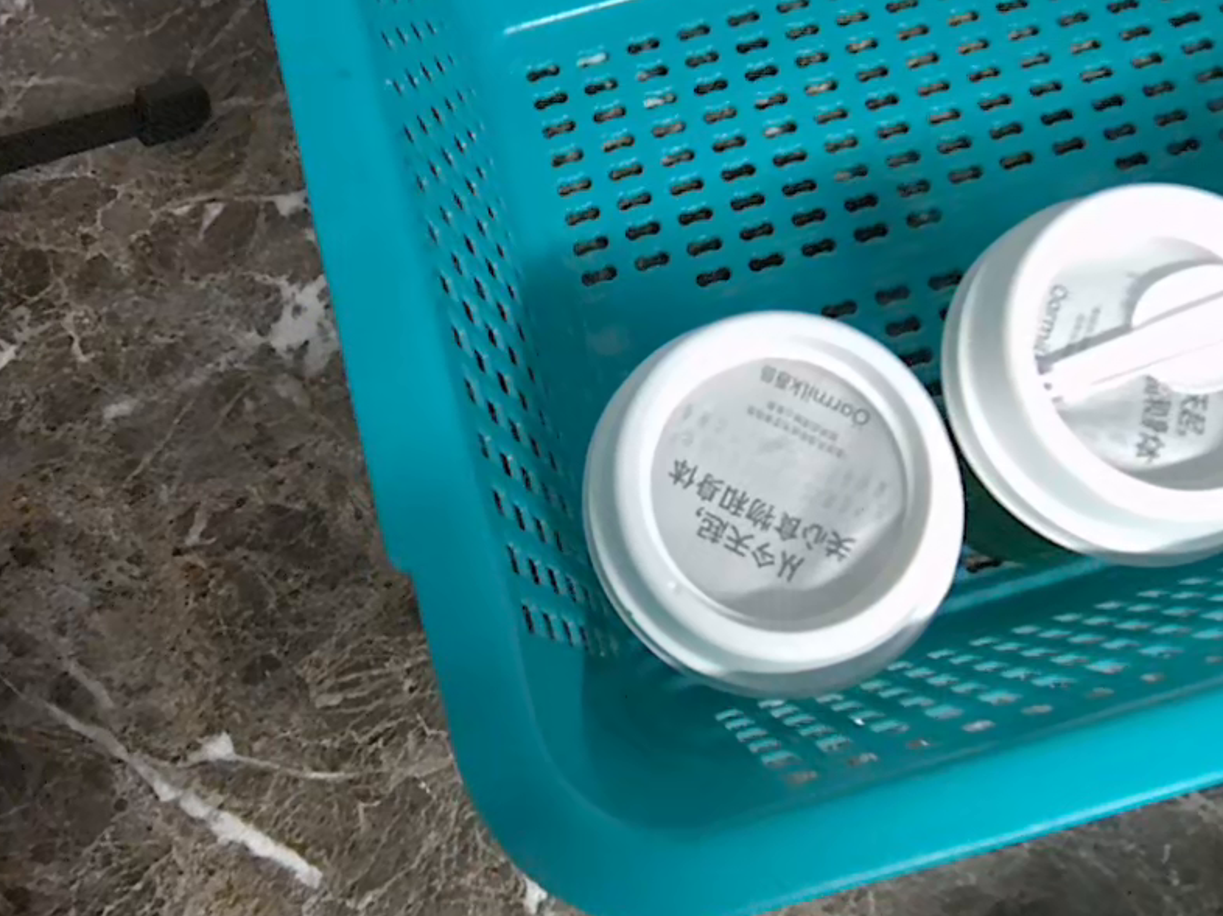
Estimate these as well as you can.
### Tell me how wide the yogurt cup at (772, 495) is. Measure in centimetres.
6.8 centimetres

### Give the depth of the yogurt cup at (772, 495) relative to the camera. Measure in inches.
8.1 inches

